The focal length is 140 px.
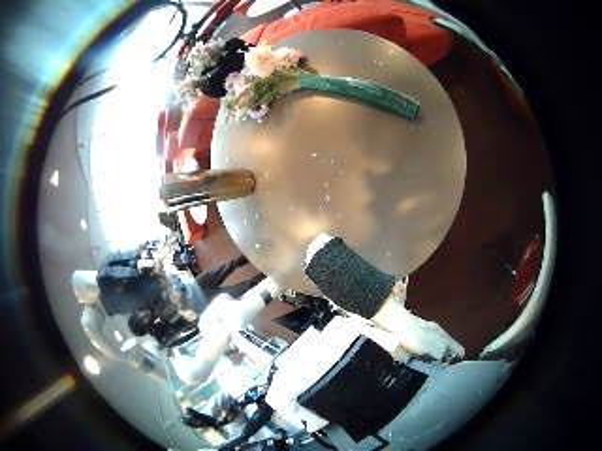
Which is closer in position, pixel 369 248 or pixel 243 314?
pixel 369 248

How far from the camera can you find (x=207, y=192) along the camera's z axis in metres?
0.344

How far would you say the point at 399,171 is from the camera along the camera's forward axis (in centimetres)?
23.1

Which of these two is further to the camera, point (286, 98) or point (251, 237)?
point (251, 237)

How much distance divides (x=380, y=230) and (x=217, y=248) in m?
3.126

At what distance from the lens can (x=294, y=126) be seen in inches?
12.93

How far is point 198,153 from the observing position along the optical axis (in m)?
1.476

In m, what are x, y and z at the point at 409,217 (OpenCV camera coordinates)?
(0.229, -0.011, 0.242)

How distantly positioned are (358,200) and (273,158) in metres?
0.265

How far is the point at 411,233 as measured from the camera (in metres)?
0.246

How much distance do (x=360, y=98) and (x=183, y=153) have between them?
2.481 metres

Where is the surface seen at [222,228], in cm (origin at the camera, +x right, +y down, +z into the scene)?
(-129.5, 10.5, 232.7)

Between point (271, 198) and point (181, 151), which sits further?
point (181, 151)

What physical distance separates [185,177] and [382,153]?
0.461 meters

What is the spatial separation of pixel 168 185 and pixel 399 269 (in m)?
0.585

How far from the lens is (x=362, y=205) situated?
0.295 metres

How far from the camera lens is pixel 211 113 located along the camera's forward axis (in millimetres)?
1057

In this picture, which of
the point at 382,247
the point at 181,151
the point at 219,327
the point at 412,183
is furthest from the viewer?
the point at 181,151

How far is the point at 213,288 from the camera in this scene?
1185mm

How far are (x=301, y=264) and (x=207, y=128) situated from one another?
1708 millimetres

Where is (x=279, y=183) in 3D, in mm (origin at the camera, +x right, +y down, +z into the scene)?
(-51, -115, 407)

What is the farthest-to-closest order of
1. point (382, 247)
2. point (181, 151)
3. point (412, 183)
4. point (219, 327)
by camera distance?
1. point (181, 151)
2. point (219, 327)
3. point (382, 247)
4. point (412, 183)

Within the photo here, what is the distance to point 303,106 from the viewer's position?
295 millimetres
